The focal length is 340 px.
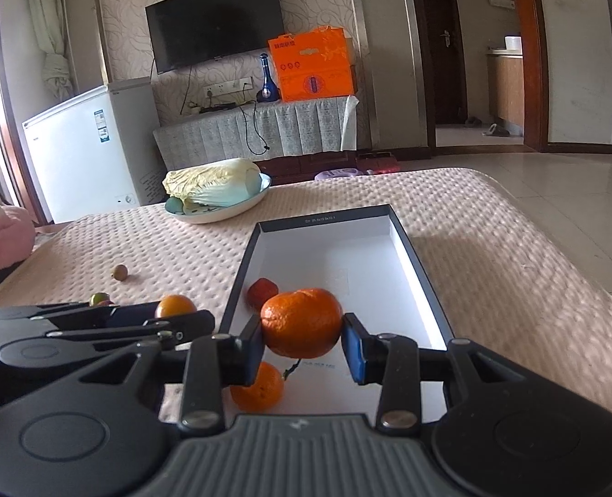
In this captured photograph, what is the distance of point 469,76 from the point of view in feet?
9.42

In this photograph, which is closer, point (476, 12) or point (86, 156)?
point (86, 156)

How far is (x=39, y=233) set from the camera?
69.1 cm

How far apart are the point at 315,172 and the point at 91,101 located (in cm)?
139.1

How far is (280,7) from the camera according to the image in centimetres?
176.7

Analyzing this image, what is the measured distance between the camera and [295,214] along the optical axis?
540mm

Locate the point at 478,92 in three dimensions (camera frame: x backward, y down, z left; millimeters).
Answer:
(-2944, -1617, -1814)

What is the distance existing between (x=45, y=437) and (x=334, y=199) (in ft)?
1.81

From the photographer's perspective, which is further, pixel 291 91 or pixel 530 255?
pixel 291 91

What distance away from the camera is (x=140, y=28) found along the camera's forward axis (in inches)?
71.84

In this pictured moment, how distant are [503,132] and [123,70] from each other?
10.625 ft

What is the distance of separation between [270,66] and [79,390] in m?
2.23

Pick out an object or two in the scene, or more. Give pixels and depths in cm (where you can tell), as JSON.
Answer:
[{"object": "small red fruit", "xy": [261, 293]}, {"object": "mandarin", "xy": [301, 322], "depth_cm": 12.8}]

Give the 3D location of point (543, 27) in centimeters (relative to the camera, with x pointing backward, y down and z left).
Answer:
(-157.2, -157.2, -172.8)

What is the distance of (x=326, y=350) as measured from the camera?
0.433 feet

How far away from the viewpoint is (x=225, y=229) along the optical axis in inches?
21.00

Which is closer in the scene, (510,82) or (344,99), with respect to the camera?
(344,99)

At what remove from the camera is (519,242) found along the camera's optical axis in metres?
0.36
